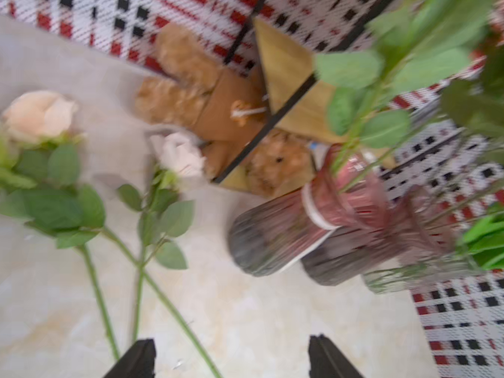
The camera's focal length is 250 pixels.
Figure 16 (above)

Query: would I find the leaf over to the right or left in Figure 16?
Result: left
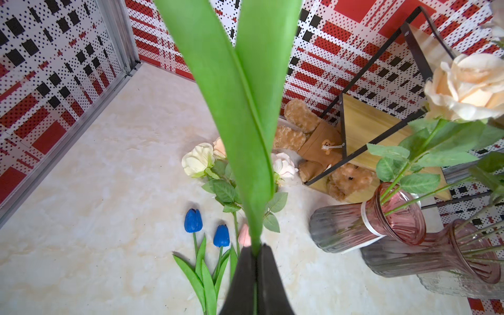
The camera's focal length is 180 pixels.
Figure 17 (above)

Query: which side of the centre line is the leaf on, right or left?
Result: right
